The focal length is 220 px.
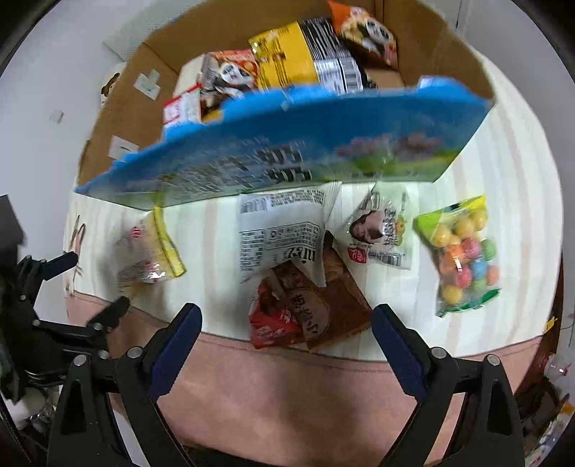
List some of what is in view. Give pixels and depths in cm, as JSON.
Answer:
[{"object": "small portrait packet", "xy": [381, 233], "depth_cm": 17.3}, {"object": "cardboard box", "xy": [122, 107], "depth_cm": 20.1}, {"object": "white packet", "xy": [280, 229], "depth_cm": 20.2}]

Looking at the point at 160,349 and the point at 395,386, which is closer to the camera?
the point at 160,349

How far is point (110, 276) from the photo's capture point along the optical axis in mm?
294

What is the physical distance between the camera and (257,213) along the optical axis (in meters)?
0.215

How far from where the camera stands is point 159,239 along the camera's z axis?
0.242 metres

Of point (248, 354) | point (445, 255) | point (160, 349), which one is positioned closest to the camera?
point (160, 349)

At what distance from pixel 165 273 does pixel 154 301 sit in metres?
0.063

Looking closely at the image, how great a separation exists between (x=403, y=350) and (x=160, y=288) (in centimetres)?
28.4

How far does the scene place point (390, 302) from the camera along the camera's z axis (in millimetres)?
176

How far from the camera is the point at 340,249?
188mm

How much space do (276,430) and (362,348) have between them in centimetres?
16.0

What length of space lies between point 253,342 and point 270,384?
2.36 inches

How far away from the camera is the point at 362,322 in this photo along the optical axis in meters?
0.180

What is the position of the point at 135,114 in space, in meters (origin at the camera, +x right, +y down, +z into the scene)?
(-0.215, -0.187, 0.223)

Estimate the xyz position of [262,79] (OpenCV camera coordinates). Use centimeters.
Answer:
(-2.3, -17.2, 18.3)

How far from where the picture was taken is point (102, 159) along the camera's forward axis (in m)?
0.194

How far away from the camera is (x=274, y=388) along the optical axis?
209 mm

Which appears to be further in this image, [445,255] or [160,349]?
[445,255]
